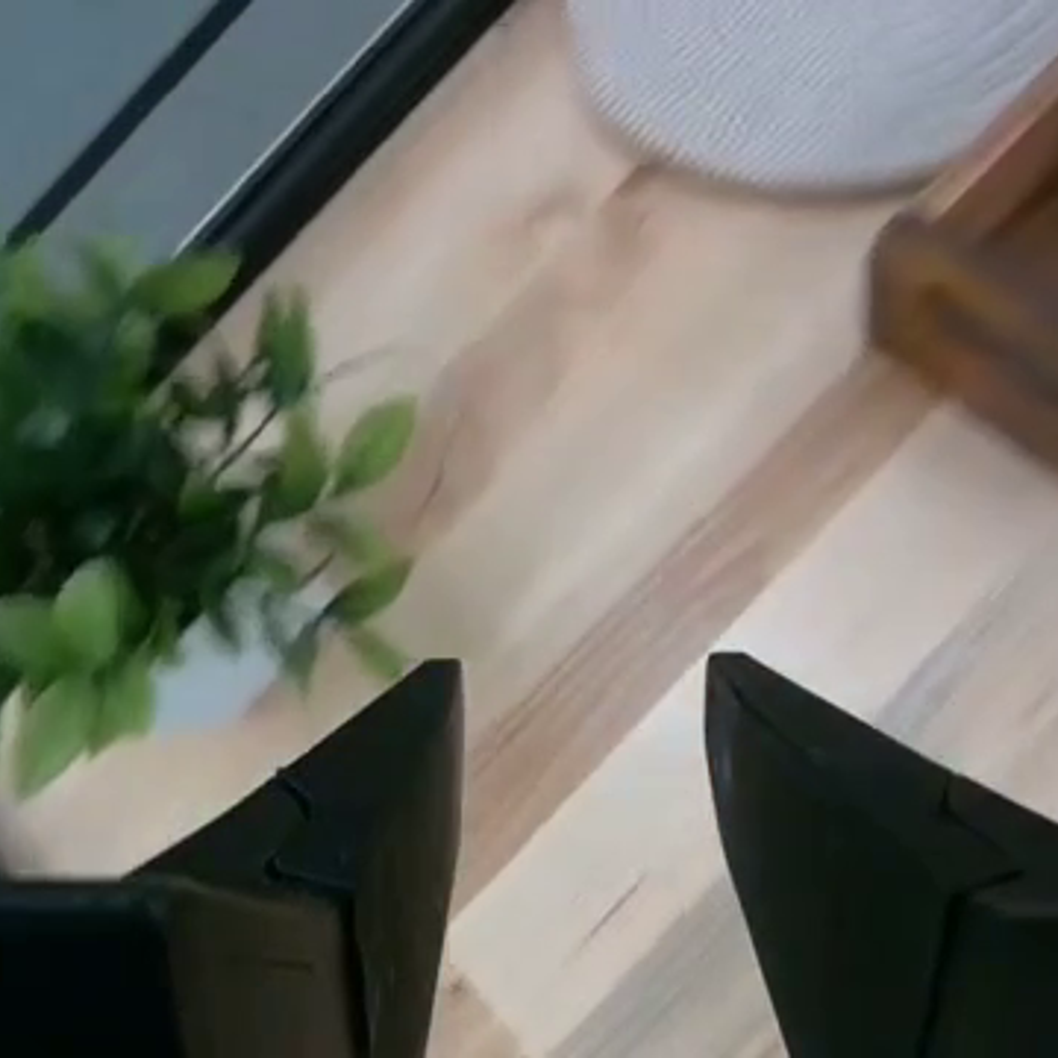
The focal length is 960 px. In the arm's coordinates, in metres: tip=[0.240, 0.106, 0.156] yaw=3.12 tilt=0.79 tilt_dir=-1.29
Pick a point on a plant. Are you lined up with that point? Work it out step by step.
Plant: at (22, 501)
Spot straight below the gripper: (721, 833)
Offset right in the picture ≈ -0.142 m
Offset up in the picture ≈ 0.068 m
Picture right, in the arm's axes = (cos(yaw), sin(yaw)) = (cos(3.12), sin(3.12)) = (-1.000, 0.022)
Picture up, in the arm's axes = (-sin(yaw), cos(yaw)) = (-0.022, -1.000)
Move = offset right × picture right + offset up × picture up = -0.142 × (-1.000, 0.022) + 0.068 × (-0.022, -1.000) = (0.141, -0.071) m
Target = tip + move = (0.240, 0.106) + (0.141, -0.071) = (0.381, 0.035) m
Distance to move = √(0.141² + (-0.071)²) = 0.158 m
Lined up (within 0.02 m)? 0.158 ≥ 0.02, so no
